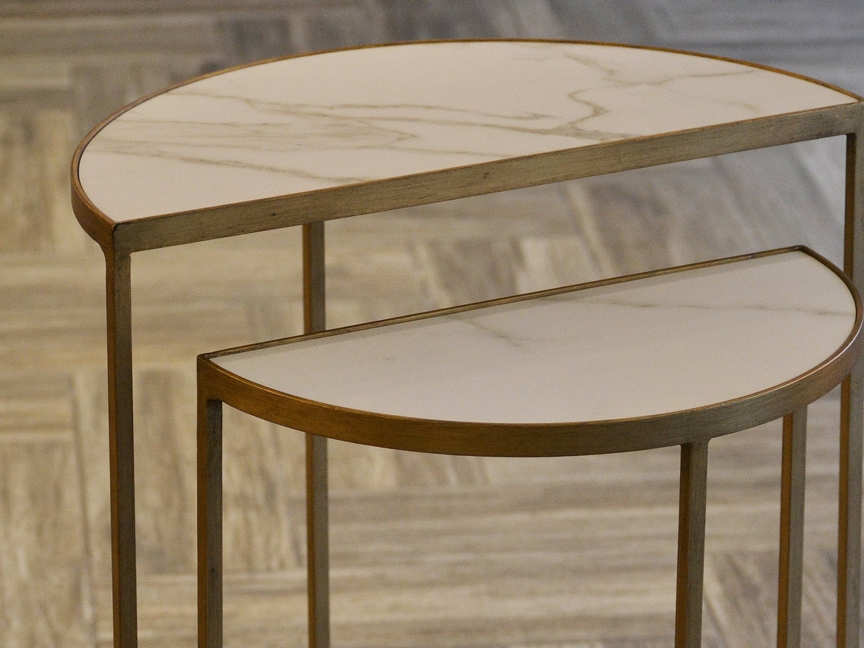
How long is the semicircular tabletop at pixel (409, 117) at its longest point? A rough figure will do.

around 42 cm

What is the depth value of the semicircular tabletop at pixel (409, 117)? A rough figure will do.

Somewhere near 141 cm.

